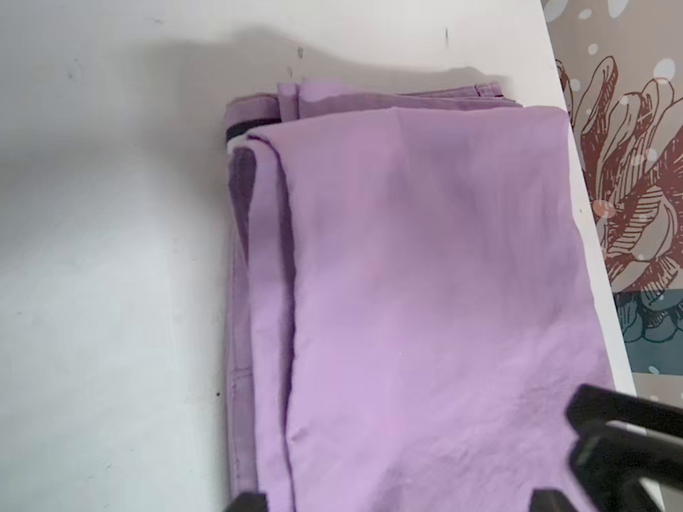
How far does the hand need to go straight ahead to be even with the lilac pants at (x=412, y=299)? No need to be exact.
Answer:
11 cm.
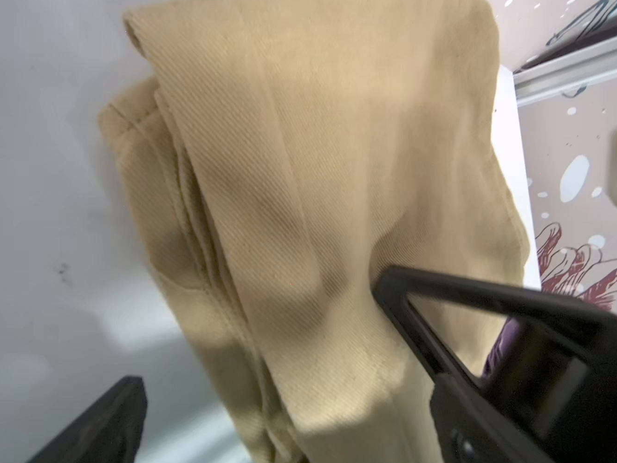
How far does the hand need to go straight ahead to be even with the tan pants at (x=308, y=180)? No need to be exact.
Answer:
4 cm.
